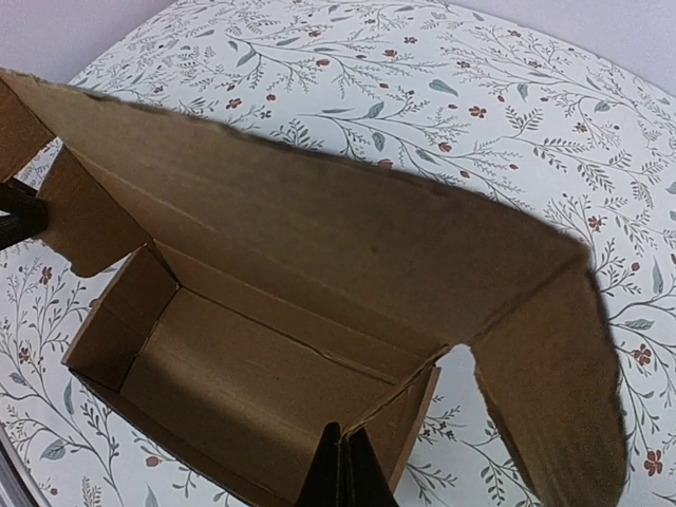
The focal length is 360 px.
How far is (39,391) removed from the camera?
0.20 meters

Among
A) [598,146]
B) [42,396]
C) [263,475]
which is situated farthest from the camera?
[598,146]

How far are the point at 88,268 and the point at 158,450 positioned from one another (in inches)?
4.74

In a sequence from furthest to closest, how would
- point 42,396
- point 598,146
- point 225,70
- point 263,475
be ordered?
point 225,70 > point 598,146 > point 42,396 > point 263,475

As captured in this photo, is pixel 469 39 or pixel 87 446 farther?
pixel 469 39

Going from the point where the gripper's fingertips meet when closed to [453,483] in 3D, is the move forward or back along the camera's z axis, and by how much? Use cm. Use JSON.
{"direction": "forward", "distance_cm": 7.1}

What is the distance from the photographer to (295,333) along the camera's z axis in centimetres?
19.9

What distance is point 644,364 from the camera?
0.575ft

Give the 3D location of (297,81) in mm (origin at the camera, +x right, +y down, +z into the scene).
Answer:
(-43, -172, 338)

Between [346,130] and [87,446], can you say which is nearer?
[87,446]

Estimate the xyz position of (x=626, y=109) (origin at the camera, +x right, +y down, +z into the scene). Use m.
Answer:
(0.319, -0.157, 0.290)

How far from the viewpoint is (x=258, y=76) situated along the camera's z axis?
35.1cm

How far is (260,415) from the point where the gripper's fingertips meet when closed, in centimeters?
11.4

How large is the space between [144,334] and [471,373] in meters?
0.21

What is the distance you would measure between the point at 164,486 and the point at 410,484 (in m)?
0.15

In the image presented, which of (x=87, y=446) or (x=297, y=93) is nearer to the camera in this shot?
(x=87, y=446)

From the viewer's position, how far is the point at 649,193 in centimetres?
23.7

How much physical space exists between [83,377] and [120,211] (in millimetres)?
105

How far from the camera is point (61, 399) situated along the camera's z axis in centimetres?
20.2

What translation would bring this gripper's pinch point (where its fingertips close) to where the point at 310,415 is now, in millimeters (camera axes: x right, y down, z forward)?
(-18, 39, 94)

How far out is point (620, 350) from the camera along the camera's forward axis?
0.603ft

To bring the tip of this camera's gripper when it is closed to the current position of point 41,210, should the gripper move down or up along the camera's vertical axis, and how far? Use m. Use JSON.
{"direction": "up", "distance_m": 0.072}

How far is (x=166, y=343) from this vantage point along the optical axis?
0.21 metres

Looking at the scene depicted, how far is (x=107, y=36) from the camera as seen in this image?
49.7cm

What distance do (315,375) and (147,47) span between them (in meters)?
0.55

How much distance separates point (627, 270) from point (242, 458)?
0.954 ft

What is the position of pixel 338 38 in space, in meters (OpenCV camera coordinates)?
(-0.001, -0.252, 0.377)
